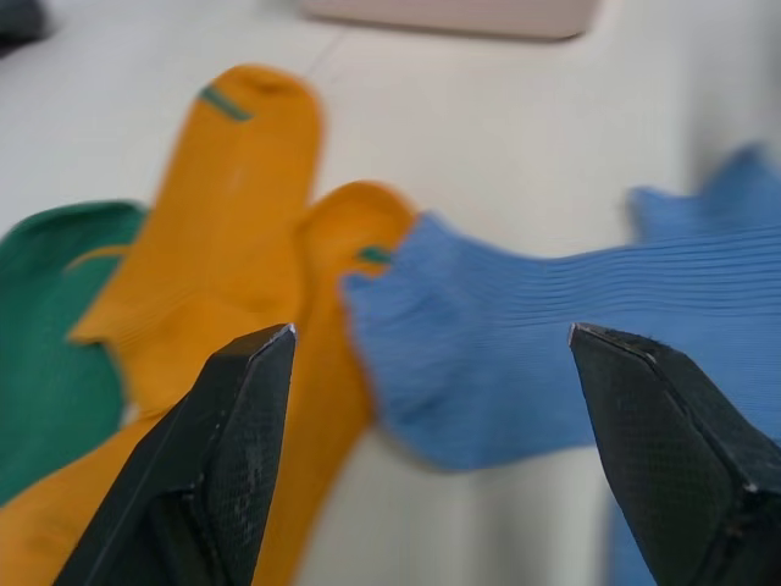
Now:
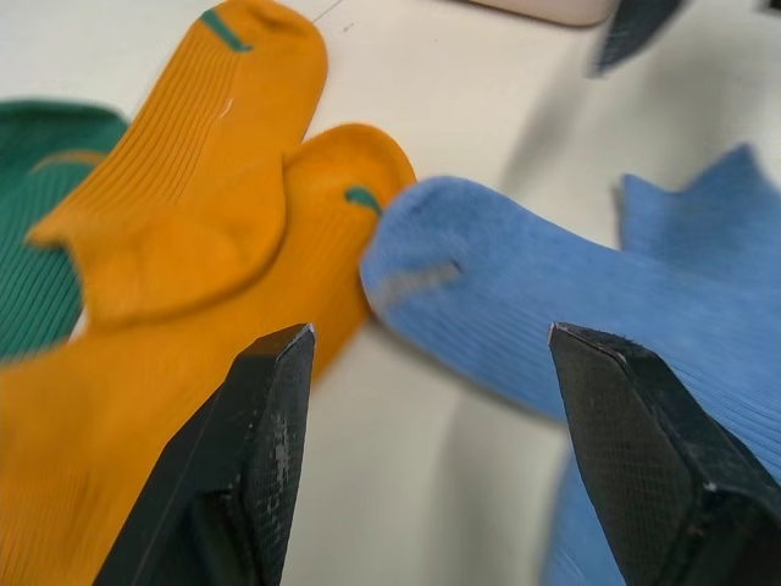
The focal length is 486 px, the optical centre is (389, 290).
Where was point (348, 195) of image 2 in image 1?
[362, 256]
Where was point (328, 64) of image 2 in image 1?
[325, 118]
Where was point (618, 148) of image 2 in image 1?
[620, 160]
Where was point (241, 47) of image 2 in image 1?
[240, 117]
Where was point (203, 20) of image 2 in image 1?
[202, 97]
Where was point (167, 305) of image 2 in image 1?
hidden
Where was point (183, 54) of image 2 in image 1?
[188, 133]
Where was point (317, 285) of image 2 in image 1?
[342, 347]
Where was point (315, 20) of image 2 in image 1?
[307, 74]
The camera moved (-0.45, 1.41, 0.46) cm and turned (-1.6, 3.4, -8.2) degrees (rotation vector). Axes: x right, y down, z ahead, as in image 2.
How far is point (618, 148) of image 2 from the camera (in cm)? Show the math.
Match in image 1: (620, 160)
Lens distortion: small
With the camera's turn undone = (620, 160) rotated by (1.6, -3.4, 8.2) degrees = (604, 181)
Disparity in y = 181 - 148 = 33 px
Pixels from centre = 181 - 290 = -109 px
Depth = (focal length × move down - pixels from centre × move ahead) / disparity = (486 × 1.41 - (-109) × 0.46) / 33 = (685.26 - (-50.14)) / 33 = 735.4 / 33 = 22.3 cm
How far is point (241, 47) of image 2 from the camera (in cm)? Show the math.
Match in image 1: (240, 117)
Lens distortion: small
With the camera's turn undone = (240, 117) rotated by (1.6, -3.4, 8.2) degrees = (234, 76)
Disparity in y = 76 - 47 = 29 px
Pixels from centre = 76 - 290 = -214 px
Depth = (focal length × move down - pixels from centre × move ahead) / disparity = (486 × 1.41 - (-214) × 0.46) / 29 = (685.26 - (-98.44)) / 29 = 783.7 / 29 = 27.0 cm
